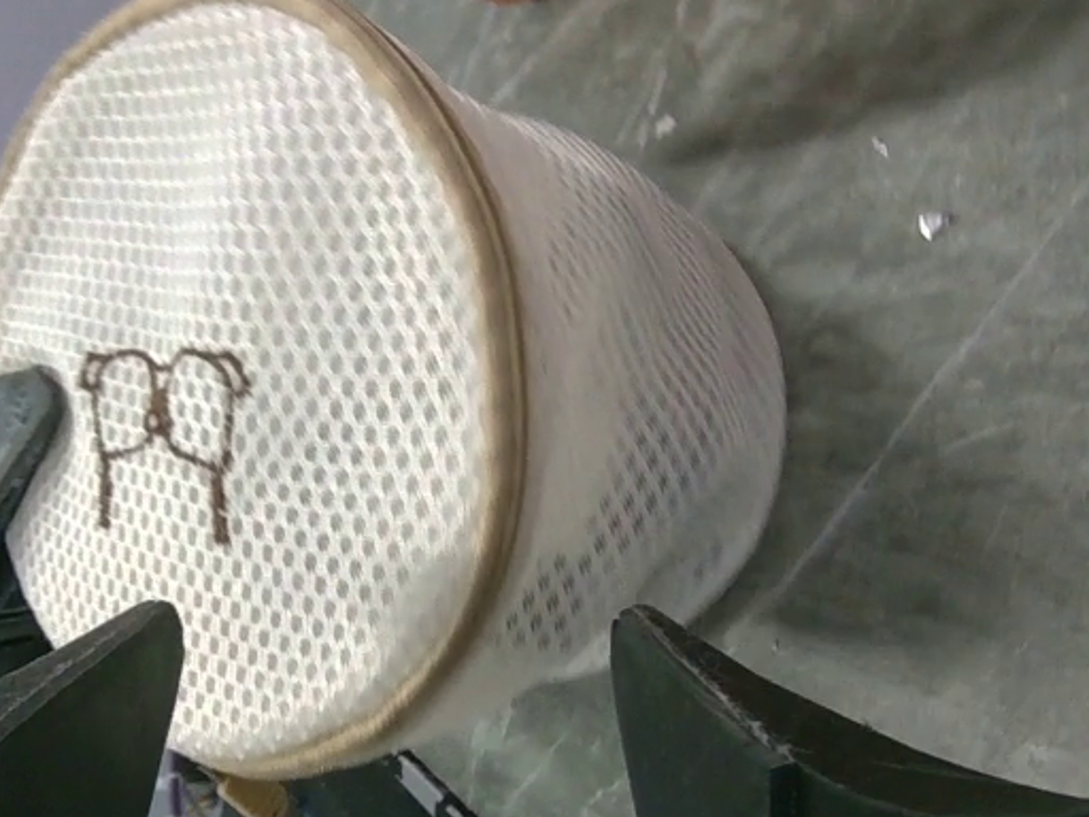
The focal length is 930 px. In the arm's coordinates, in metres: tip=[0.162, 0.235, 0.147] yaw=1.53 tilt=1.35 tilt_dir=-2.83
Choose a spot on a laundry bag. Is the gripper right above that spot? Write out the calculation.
Laundry bag: pixel (398, 339)
Where the gripper would land: (431, 626)
Error right in the picture ≈ 0.010 m, ignoring height (the point only appears left of the landing spot because of the viewpoint)
Error up in the picture ≈ 0.043 m
Picture right, in the arm's axes = (cos(yaw), sin(yaw)) = (cos(1.53), sin(1.53)) = (0.041, 0.999)
Picture up, in the arm's axes = (-sin(yaw), cos(yaw)) = (-0.999, 0.041)
Move = error right × picture right + error up × picture up = 0.010 × (0.041, 0.999) + 0.043 × (-0.999, 0.041) = (-0.043, 0.012) m
Goal = tip + move = (0.162, 0.235) + (-0.043, 0.012) = (0.119, 0.247) m
Length of the move = √((-0.043)² + 0.012²) = 0.045 m
Lined up (within 0.02 m)? 0.045 ≥ 0.02, so no
